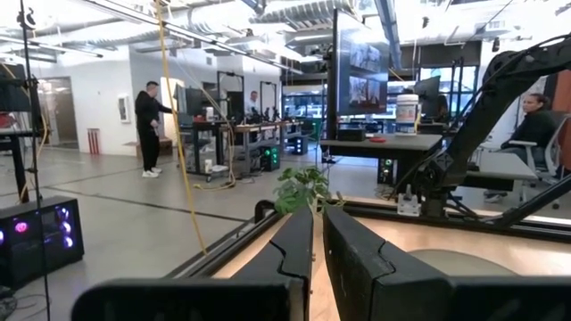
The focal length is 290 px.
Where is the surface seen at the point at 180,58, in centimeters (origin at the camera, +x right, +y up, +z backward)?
(-188.1, 183.9, -504.5)

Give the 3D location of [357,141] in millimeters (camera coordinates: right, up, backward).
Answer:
(287, 90, -1193)

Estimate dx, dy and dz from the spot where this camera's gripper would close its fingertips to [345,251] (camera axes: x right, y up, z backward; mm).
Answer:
(5, -4, 33)

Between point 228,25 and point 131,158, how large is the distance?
2919 millimetres

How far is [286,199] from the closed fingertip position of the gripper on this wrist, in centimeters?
54.0

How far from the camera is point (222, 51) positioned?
505.6cm

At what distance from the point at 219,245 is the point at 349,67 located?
1.597 m

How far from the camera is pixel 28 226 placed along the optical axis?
174.6cm

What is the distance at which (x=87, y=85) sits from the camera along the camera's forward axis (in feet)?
17.105

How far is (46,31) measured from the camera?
185.77 inches

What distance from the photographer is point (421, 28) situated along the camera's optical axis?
4396 millimetres

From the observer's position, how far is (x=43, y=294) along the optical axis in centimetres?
161.2

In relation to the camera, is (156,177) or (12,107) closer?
(12,107)

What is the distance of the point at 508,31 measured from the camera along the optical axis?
419.1 centimetres

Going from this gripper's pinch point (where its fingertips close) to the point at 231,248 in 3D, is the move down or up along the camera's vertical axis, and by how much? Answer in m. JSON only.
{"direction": "down", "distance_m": 0.141}

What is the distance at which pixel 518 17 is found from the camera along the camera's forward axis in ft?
13.450

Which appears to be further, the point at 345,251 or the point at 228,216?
the point at 228,216

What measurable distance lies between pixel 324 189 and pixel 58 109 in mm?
6438

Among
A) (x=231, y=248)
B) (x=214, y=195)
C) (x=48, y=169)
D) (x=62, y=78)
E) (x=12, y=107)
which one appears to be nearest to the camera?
(x=231, y=248)

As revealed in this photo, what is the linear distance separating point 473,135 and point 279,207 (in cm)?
42.9

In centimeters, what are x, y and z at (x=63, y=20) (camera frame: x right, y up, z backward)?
(-351.1, 222.9, -447.7)

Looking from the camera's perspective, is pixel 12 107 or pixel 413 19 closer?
pixel 12 107

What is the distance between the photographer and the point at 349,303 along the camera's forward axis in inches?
2.96

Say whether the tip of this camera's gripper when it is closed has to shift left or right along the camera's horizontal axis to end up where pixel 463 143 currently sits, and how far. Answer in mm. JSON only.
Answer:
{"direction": "right", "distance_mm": 358}

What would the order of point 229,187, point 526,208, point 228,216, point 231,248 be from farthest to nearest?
1. point 229,187
2. point 228,216
3. point 526,208
4. point 231,248

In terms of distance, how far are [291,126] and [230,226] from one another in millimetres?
2700

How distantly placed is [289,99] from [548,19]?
151.36 inches
